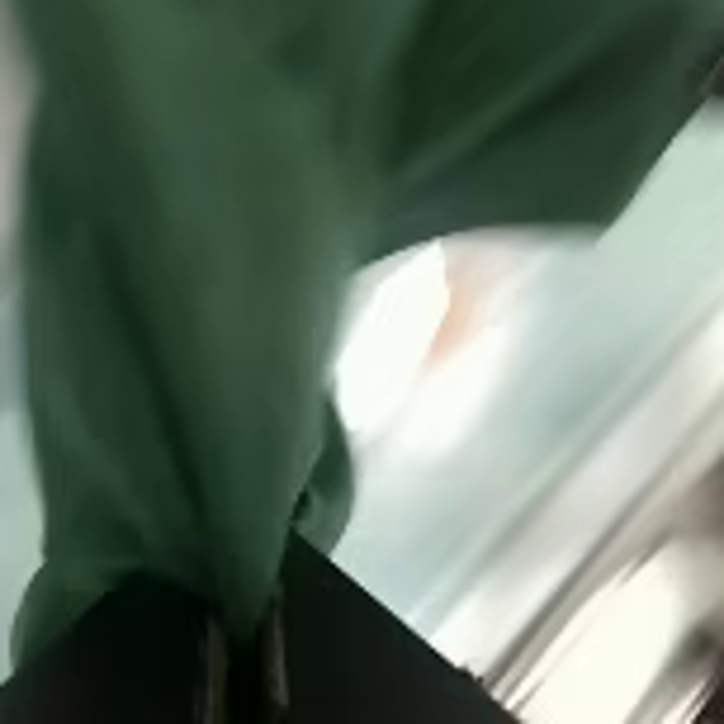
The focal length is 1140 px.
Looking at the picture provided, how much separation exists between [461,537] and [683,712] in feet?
0.88

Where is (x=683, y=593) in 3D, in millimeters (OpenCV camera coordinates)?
(203, 148, 740)

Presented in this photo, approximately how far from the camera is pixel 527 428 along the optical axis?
0.59m

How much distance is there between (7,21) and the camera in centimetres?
33.7

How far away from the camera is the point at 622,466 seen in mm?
671

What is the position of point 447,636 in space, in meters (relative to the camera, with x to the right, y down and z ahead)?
(0.042, 0.137, 0.569)

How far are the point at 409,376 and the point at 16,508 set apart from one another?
0.665 ft

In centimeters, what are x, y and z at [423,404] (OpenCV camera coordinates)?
(2.8, 2.0, 52.9)

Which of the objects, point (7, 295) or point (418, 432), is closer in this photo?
point (7, 295)

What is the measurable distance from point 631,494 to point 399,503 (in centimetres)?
21.0

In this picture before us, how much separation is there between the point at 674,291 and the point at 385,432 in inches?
10.07

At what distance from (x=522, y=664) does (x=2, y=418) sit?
1.155 feet

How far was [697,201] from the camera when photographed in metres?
0.69

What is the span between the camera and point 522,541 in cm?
60.7

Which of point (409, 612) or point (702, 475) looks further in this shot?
point (702, 475)

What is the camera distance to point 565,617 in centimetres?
64.1

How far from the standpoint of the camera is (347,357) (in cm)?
48.8

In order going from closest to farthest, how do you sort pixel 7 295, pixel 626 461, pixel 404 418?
pixel 7 295, pixel 404 418, pixel 626 461

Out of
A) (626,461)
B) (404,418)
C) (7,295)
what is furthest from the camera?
(626,461)

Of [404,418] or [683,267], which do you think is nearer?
[404,418]

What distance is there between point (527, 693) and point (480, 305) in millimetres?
220

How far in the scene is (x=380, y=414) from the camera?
0.51 m

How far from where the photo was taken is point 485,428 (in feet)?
1.86
